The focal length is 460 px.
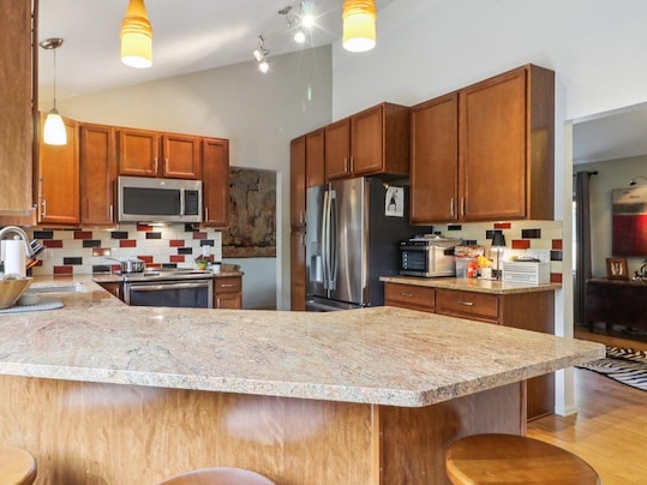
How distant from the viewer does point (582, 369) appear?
4.25 metres

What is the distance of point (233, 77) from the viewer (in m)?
4.93

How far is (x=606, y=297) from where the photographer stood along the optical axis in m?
5.82

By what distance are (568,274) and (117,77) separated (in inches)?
153

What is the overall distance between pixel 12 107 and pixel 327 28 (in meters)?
3.76

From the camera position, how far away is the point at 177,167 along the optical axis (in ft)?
14.1

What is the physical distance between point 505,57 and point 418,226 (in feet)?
4.98

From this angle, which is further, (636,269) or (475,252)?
(636,269)

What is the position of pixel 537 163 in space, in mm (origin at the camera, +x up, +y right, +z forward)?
(518, 1408, 3043)

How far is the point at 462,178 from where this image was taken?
3.48 m

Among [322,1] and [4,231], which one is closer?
[4,231]

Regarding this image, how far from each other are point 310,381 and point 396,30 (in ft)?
14.4

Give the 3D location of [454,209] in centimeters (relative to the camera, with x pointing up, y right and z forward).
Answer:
(26, 101, 356)

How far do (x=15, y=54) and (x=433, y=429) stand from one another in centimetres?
215

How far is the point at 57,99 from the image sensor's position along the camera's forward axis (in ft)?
13.1

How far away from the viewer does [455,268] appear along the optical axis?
3.80 metres

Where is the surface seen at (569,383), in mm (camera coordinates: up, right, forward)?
(-980, 1707, 3196)

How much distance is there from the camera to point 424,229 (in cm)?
419

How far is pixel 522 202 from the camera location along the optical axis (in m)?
3.03

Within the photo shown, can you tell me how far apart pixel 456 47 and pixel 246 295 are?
11.9 ft

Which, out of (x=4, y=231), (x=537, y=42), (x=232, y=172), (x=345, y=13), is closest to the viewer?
(x=345, y=13)

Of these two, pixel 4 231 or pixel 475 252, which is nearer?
pixel 4 231

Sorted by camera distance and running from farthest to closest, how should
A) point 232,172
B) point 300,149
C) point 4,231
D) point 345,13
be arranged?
point 232,172, point 300,149, point 4,231, point 345,13
